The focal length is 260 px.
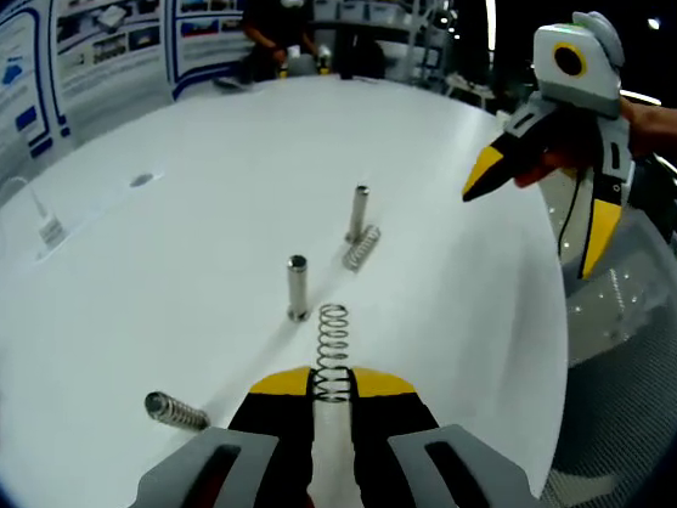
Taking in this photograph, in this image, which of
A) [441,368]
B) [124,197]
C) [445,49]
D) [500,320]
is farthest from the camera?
[445,49]

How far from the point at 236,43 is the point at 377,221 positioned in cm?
253.6

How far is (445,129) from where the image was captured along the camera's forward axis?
62.7 centimetres

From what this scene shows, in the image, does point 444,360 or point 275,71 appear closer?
point 444,360

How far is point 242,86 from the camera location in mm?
728

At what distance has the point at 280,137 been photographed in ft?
1.424

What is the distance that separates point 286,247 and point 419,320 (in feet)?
0.444

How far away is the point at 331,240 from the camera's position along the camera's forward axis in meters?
0.251

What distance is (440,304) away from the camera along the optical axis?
0.684ft

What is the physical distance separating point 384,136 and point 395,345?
1.449 ft

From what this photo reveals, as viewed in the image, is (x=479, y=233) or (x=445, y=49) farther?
(x=445, y=49)

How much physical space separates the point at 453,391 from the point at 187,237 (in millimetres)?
276

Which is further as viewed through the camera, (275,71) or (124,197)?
(275,71)

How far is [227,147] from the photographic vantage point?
0.391 meters

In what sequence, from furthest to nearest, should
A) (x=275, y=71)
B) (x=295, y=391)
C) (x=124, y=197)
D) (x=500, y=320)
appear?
(x=275, y=71) > (x=124, y=197) > (x=500, y=320) > (x=295, y=391)

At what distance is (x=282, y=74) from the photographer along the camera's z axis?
111.7cm

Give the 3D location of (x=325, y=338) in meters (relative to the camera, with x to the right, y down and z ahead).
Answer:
(-0.009, 0.060, 0.178)

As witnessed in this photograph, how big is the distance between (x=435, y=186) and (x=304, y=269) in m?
0.288

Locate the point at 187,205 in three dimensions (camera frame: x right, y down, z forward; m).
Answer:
(-0.181, -0.057, 0.269)

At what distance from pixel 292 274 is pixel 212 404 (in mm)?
103

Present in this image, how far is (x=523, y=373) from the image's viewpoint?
162 millimetres

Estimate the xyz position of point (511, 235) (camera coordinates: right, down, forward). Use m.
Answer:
(0.237, -0.024, 0.296)

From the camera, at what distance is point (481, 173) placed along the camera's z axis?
0.162 m
